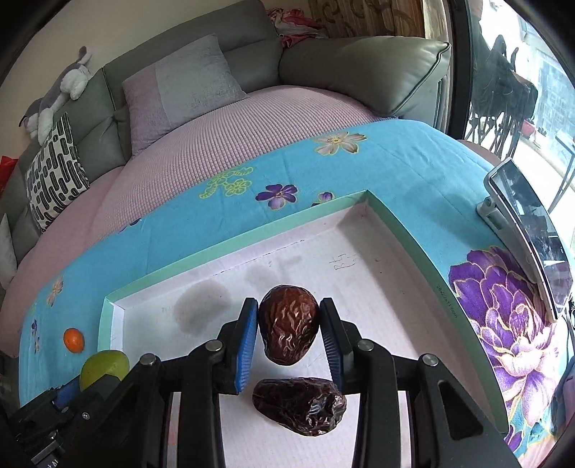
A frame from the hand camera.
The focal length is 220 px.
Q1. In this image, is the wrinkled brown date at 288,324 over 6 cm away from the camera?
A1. yes

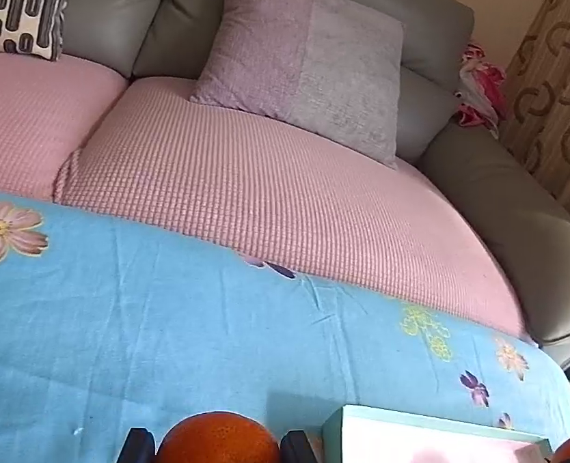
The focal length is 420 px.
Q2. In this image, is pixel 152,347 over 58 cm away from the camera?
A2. no

